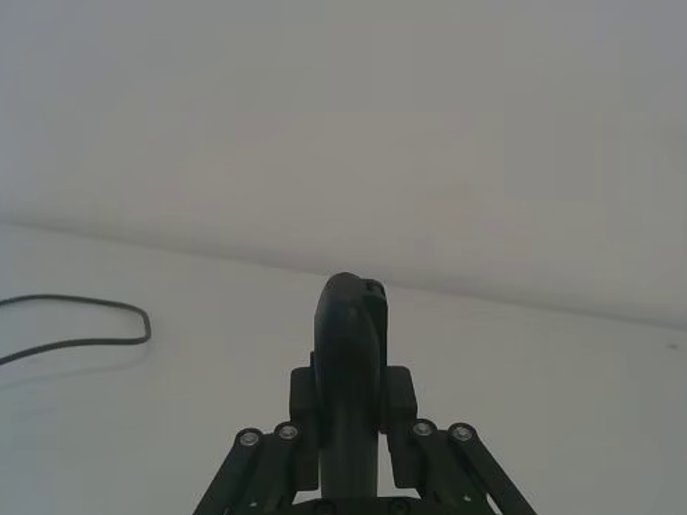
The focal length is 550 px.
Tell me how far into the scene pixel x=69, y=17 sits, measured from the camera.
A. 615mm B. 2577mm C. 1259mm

A

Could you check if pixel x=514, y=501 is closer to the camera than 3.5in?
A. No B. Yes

A

